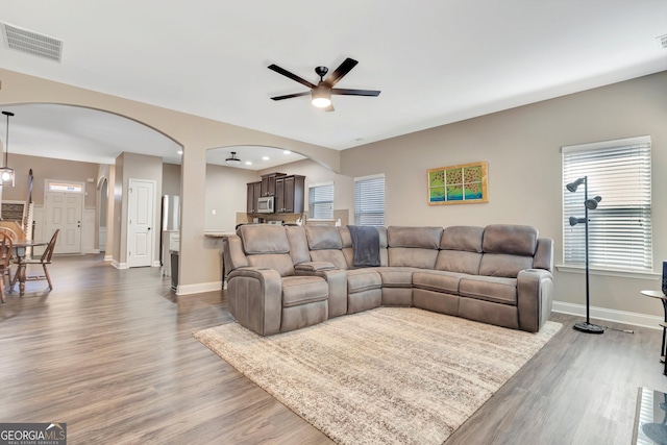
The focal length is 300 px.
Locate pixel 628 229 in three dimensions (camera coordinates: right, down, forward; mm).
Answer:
(3368, 83, 3418)

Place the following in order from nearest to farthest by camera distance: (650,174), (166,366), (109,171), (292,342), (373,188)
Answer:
1. (166,366)
2. (292,342)
3. (650,174)
4. (373,188)
5. (109,171)

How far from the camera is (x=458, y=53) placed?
2.96m

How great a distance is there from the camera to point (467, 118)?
186 inches

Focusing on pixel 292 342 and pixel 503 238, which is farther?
pixel 503 238

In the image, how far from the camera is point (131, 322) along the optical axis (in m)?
3.25

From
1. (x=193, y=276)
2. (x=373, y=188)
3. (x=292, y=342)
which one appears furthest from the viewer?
(x=373, y=188)

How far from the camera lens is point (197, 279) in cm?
471

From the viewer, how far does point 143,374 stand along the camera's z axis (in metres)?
2.13

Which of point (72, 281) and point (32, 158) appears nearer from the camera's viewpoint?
point (72, 281)

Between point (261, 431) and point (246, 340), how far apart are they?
1.30m

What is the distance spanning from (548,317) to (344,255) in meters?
2.64

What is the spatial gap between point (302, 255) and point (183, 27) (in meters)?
2.68

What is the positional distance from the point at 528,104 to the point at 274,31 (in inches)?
140

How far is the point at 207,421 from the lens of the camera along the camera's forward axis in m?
1.63

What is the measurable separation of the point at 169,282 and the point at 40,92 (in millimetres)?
3322

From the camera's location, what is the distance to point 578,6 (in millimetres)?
2279

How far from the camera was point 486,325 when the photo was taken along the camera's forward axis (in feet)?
10.8

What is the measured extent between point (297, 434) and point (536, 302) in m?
2.66

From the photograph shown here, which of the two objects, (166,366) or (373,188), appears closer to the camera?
(166,366)

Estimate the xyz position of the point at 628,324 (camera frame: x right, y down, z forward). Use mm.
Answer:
(3301, 1141, 3350)

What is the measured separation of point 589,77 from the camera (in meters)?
3.40

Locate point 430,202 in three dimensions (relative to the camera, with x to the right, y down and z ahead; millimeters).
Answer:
(1669, -339, 5137)
